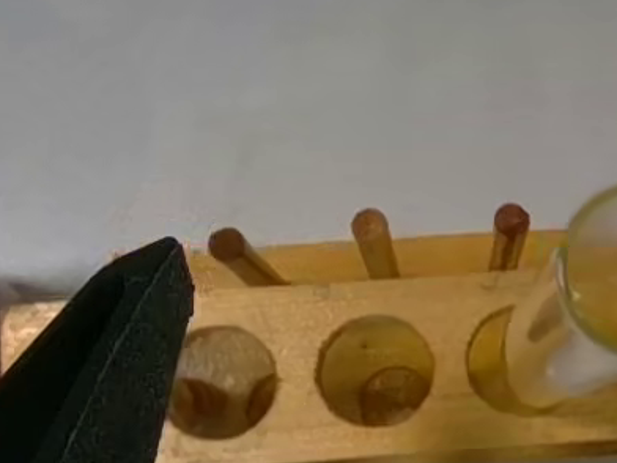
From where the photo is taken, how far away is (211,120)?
0.316m

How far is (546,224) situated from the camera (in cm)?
29.0

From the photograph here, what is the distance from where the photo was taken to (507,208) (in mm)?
216

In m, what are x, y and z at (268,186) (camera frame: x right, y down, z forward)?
(-0.010, -0.013, 0.306)

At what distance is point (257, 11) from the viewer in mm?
324

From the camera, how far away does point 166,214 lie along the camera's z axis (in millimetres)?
309

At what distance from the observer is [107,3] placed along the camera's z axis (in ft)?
1.089

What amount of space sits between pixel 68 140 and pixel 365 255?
0.129 metres

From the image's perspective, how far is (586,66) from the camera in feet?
0.993

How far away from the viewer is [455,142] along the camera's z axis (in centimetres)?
30.2

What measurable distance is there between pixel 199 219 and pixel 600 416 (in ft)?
0.498

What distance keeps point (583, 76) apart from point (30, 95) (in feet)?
0.542

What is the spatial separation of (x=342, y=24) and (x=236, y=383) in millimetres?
149

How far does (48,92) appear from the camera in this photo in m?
0.326

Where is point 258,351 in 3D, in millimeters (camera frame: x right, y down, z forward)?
(-9, 24, 203)

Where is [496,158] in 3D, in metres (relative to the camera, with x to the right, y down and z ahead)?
(0.056, -0.022, 0.299)
